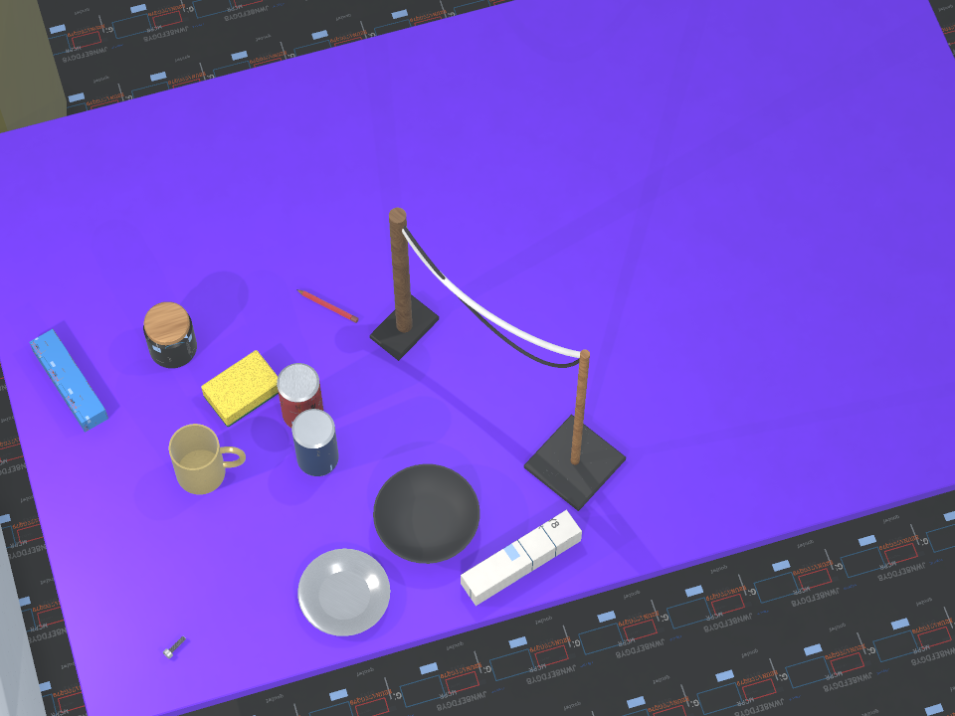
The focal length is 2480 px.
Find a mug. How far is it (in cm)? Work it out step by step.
Pixel: (200, 458)
Edge pixels: (176, 432), (222, 479)
Span in the image = sqrt((222 - 176)^2 + (479 - 432)^2) = 66 px
Real span: about 10.3 cm
Distance from the camera = focal length * real span / span in the image = 2480 * 10.3 / 66 = 387.0 cm
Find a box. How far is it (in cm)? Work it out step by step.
Pixel: (69, 380)
Edge pixels: (40, 336), (97, 424)
Span in the image = sqrt((97 - 40)^2 + (424 - 336)^2) = 105 px
Real span: about 17.5 cm
Distance from the camera = focal length * real span / span in the image = 2480 * 17.5 / 105 = 413.3 cm
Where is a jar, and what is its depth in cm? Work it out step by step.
Pixel: (169, 335)
Edge pixels: (161, 302), (177, 367)
Span in the image = sqrt((177 - 161)^2 + (367 - 302)^2) = 67 px
Real span: about 11.1 cm
Distance from the camera = focal length * real span / span in the image = 2480 * 11.1 / 67 = 410.9 cm
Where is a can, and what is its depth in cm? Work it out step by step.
Pixel: (298, 391)
Edge pixels: (280, 397), (320, 390)
Span in the image = sqrt((320 - 280)^2 + (397 - 390)^2) = 41 px
Real span: about 6.3 cm
Distance from the camera = focal length * real span / span in the image = 2480 * 6.3 / 41 = 381.1 cm
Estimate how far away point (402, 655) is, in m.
4.610
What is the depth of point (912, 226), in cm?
408.2
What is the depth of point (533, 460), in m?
3.891
